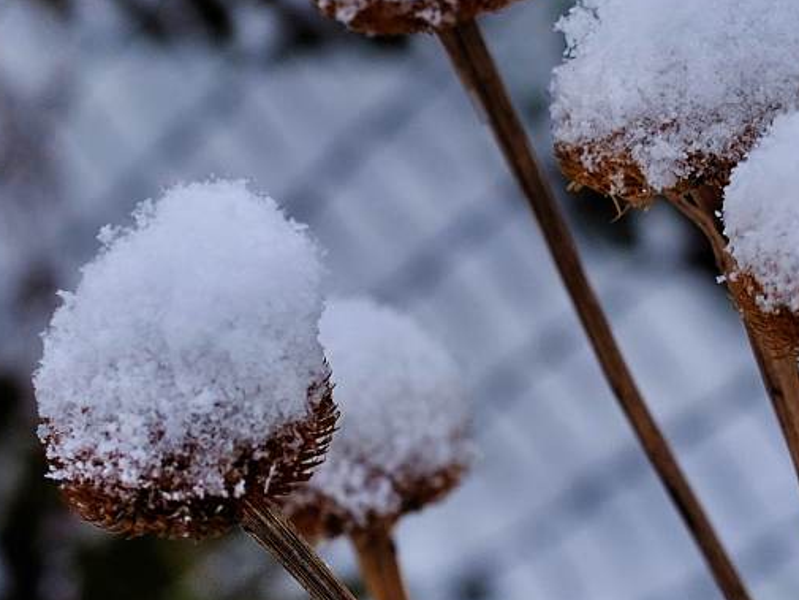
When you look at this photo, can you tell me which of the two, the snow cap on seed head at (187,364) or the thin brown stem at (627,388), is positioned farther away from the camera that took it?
the thin brown stem

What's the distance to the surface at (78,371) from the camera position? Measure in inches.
approximately 5.4 inches

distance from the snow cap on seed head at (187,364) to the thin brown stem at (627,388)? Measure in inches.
approximately 1.9 inches

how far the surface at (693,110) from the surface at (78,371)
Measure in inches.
approximately 1.9 inches

